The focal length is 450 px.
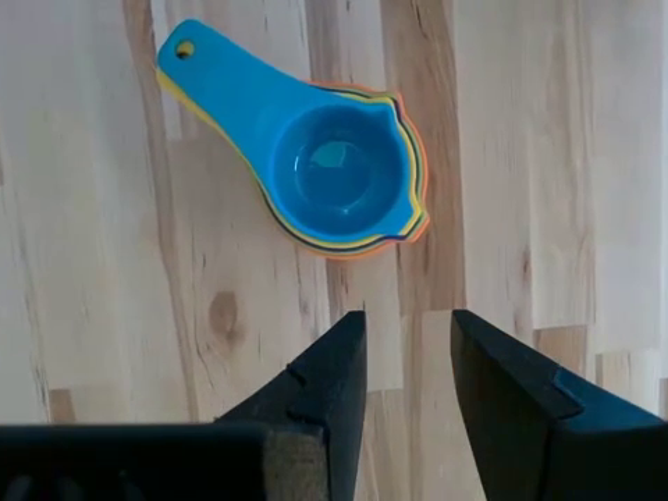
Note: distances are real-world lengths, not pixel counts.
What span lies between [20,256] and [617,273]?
0.377 meters

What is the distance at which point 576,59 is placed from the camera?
27.0cm

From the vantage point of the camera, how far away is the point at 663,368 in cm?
29.2

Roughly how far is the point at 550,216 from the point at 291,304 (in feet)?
0.576

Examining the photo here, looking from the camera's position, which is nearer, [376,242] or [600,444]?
[600,444]

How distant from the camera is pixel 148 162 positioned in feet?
0.913

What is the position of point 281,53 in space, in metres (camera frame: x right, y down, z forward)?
(-0.030, -0.117, 0.271)

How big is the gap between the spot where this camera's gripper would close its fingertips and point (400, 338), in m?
0.188

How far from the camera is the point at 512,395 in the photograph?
68 millimetres

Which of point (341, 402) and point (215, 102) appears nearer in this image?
point (341, 402)

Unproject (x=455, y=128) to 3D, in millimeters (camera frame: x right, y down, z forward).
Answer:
(76, -76, 275)

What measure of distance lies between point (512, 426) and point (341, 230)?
6.25 inches

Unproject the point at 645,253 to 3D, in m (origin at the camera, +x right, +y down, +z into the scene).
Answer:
(0.208, 0.002, 0.283)

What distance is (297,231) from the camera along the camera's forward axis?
0.719 ft

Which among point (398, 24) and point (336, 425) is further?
point (398, 24)

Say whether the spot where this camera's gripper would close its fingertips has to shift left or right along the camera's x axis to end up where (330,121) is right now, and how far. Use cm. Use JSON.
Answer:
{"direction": "left", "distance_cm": 2.1}

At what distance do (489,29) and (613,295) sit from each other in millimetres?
190

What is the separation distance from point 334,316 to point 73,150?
18.4 cm

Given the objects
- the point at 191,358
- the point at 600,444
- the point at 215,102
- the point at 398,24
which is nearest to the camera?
the point at 600,444

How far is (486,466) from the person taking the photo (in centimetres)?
8.1

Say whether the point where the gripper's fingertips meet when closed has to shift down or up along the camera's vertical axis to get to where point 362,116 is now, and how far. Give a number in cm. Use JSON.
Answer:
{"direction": "up", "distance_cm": 8.2}

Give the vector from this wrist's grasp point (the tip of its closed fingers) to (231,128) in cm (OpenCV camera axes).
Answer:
(-6.6, -7.5, 10.3)

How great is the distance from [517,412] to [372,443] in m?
0.253

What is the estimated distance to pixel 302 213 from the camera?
0.223 metres

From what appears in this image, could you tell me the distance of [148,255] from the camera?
0.284 metres

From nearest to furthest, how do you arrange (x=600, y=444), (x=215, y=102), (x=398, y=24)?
(x=600, y=444), (x=215, y=102), (x=398, y=24)

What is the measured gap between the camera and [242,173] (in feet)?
0.915
